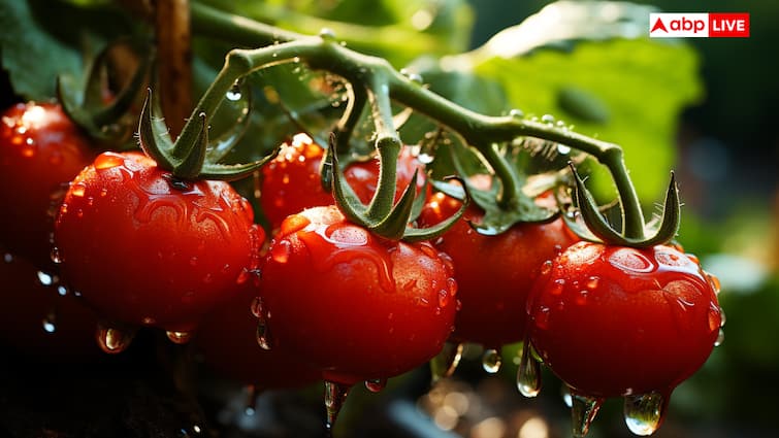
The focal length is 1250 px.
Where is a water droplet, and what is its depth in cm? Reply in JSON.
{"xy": [528, 373], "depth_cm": 24.9}
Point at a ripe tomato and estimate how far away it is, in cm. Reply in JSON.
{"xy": [154, 241], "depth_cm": 22.3}
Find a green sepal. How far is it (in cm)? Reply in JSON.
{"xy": [191, 153], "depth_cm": 22.8}
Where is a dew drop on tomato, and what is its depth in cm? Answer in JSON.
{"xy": [334, 401], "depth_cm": 23.8}
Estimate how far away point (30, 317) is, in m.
0.278
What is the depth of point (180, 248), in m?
0.224
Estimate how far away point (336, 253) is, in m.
0.222
